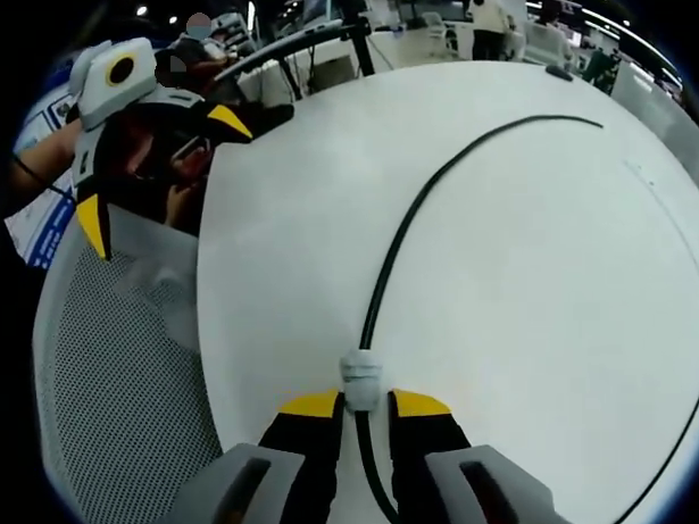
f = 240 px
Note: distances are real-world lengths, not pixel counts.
Going straight from the spot at pixel (266,334) to the spot at pixel (518,141) covers 12.6 inches.
In camera coordinates, the spot at pixel (288,415) has a depth of 3.0 inches.
The z-distance from the camera to the spot at pixel (266,334) is 6.2 inches.
The direct distance between the spot at pixel (376,147) and the spot at pixel (330,306) works out to 7.1 inches.
As the crow flies, the spot at pixel (438,396) to the spot at pixel (288,415) is 3.2 inches.
